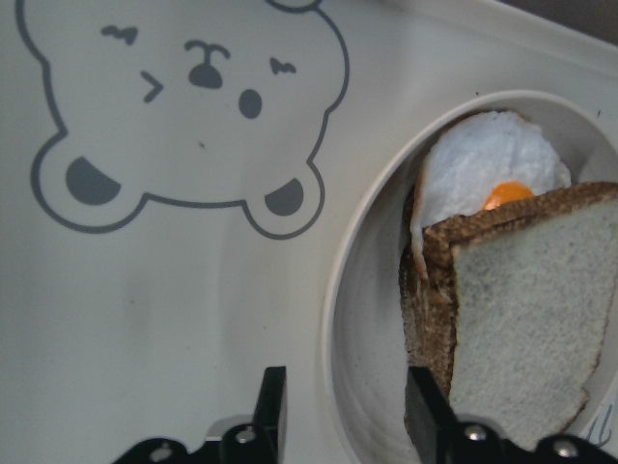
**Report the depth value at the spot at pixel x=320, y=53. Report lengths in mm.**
about 182 millimeters

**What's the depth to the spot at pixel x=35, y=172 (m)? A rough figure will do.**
about 0.15 meters

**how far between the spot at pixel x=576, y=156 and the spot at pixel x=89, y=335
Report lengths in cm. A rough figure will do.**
about 24 centimeters

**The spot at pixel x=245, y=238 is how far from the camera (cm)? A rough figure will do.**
about 18 centimeters

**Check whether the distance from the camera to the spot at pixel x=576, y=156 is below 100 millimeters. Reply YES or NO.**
NO

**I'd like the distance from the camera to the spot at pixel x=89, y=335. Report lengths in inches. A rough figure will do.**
about 6 inches

